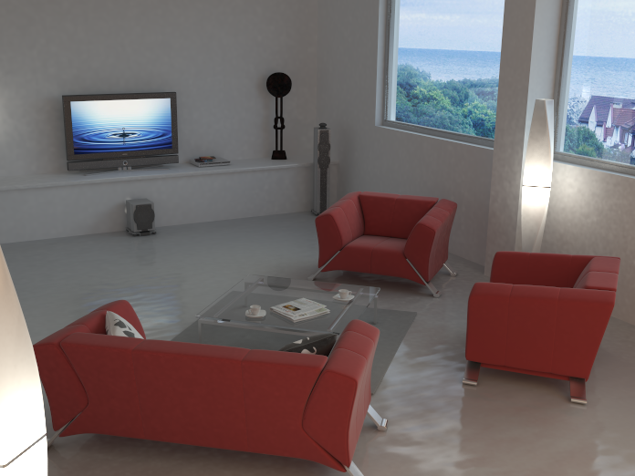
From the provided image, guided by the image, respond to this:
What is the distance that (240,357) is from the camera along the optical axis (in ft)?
13.4

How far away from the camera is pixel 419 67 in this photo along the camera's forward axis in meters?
9.19

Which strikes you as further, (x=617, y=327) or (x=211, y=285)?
(x=211, y=285)

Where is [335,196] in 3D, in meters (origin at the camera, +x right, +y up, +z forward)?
(0.24, 0.56, 10.91)

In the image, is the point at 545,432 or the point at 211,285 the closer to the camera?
the point at 545,432

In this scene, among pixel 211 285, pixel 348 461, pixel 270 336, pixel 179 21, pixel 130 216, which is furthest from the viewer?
pixel 179 21

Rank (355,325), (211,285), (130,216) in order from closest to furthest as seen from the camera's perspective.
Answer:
(355,325) → (211,285) → (130,216)

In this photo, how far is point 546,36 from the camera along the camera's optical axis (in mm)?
7212

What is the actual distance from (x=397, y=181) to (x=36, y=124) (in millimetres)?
4271

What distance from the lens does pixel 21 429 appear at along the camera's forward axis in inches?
99.0

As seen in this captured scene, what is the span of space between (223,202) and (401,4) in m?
3.19

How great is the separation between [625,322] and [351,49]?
5028 mm

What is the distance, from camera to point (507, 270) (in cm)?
626

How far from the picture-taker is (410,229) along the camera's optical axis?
7921 mm

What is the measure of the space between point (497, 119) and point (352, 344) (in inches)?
156

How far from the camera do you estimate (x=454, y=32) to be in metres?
8.58

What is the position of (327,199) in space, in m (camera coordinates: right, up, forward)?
(0.12, 0.50, 10.45)

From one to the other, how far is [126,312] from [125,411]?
0.83 meters

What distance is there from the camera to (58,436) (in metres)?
4.54

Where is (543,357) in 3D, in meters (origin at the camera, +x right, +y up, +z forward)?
(1.51, -0.80, 5.42)

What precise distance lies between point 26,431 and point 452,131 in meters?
6.92

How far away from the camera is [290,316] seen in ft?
19.3
